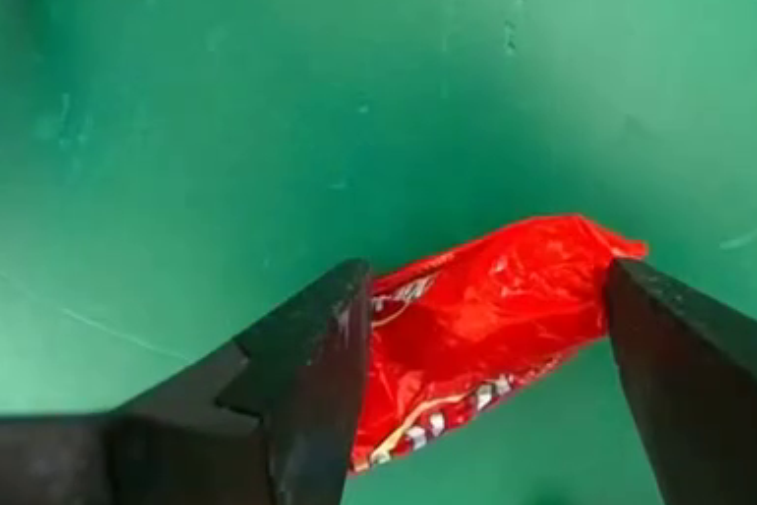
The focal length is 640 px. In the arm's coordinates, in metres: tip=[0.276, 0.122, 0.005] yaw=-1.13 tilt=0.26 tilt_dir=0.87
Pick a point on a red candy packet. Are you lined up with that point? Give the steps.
Red candy packet: at (486, 311)
Going straight down, the gripper lands at: (498, 291)
Error right in the picture ≈ -0.002 m
Error up in the picture ≈ -0.004 m
Picture right, in the arm's axes = (cos(yaw), sin(yaw)) = (cos(-1.13), sin(-1.13)) = (0.427, -0.904)
Picture up, in the arm's axes = (-sin(yaw), cos(yaw)) = (0.904, 0.427)
Move = error right · picture right + error up · picture up = -0.002 · (0.427, -0.904) + (-0.004) · (0.904, 0.427) = (-0.004, 0.000) m
New position = tip + move = (0.276, 0.122) + (-0.004, 0.000) = (0.272, 0.122) m
Distance to move = √((-0.004)² + 0.000²) = 0.004 m
Lined up (within 0.02 m)? 0.004 < 0.02, so yes
